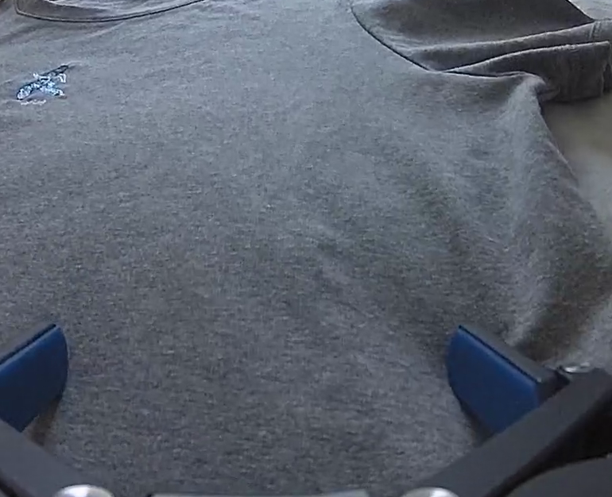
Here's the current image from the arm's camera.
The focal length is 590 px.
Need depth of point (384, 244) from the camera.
Looking through the camera, point (384, 244) is about 17.4 cm away.
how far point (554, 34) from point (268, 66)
Point (554, 34) and point (268, 66) sit about 15.2 cm from each other.
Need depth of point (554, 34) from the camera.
Relative to the camera, point (554, 34) sits at a depth of 27.5 cm.
